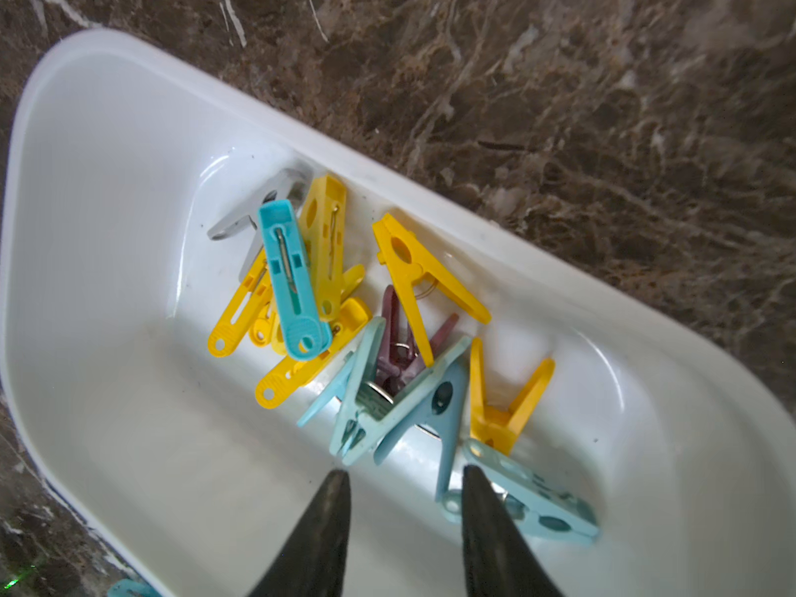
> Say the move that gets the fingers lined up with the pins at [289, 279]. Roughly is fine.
0.04 m to the left, 0.04 m up.
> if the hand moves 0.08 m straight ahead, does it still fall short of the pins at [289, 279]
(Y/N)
N.
